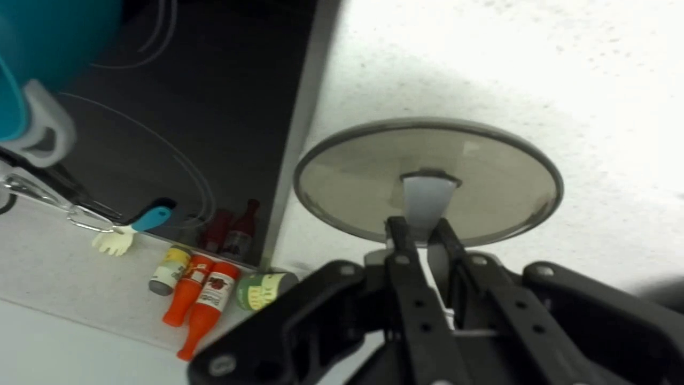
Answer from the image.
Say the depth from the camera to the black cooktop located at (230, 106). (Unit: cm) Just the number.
25.2
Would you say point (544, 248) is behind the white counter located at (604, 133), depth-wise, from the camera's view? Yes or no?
yes
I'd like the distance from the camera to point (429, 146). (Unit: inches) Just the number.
6.0
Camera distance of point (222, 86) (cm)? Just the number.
23.9
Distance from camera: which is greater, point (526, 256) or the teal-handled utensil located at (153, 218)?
teal-handled utensil located at (153, 218)
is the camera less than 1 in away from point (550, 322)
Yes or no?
no
